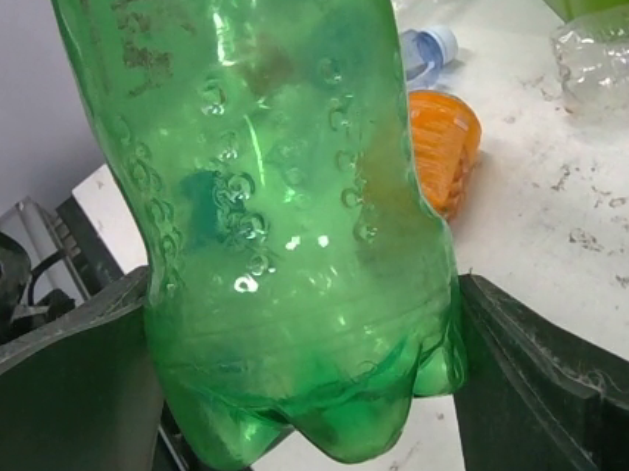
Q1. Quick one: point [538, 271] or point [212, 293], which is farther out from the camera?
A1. Point [538, 271].

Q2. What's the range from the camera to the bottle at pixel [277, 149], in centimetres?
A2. 9.9 cm.

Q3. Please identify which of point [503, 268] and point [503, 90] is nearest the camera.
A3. Point [503, 268].

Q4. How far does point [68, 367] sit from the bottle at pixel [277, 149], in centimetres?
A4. 4.3 cm.

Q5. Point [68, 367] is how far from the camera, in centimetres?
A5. 8.9 cm.

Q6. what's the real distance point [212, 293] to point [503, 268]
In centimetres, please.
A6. 30.4 cm.

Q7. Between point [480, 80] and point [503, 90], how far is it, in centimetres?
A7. 2.5 cm.

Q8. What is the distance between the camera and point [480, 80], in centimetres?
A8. 49.8 cm.

